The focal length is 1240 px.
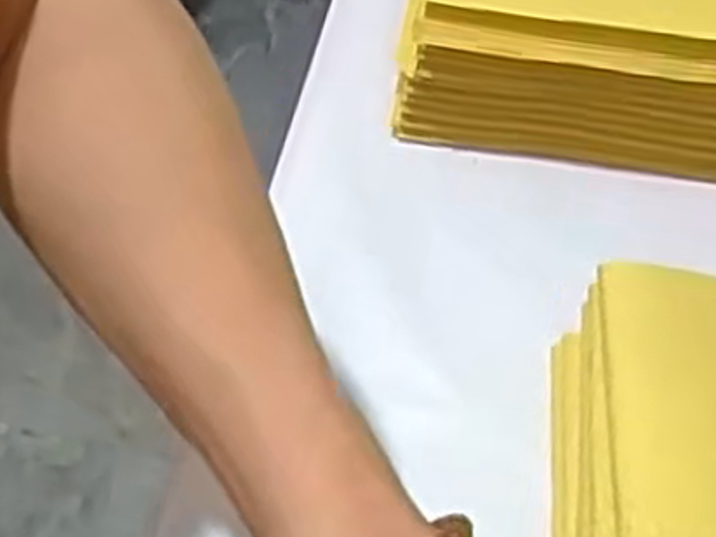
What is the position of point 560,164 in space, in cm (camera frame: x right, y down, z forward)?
(9.2, -4.7, 55.2)

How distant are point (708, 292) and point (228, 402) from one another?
22.2 cm

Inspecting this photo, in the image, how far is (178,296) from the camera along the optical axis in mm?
287

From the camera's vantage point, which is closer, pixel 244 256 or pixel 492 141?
pixel 244 256

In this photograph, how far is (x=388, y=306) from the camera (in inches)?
21.10

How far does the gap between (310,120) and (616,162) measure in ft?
0.459

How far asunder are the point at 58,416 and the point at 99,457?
71 millimetres

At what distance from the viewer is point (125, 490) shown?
1.425 metres

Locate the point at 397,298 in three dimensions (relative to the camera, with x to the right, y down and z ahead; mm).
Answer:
(17, 13, 537)

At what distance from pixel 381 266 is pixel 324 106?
8.1cm

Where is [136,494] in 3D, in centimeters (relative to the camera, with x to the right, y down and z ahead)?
(-24.8, 25.5, 142.4)

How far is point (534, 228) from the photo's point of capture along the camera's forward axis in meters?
0.537

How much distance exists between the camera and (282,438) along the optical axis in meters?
0.280

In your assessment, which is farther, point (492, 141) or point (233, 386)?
point (492, 141)

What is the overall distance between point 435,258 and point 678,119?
0.395 ft

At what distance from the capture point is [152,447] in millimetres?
1456

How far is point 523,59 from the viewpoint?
1.640ft

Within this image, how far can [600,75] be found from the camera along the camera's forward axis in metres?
0.501

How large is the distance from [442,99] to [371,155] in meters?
0.047

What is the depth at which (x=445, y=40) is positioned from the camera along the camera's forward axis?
0.499m
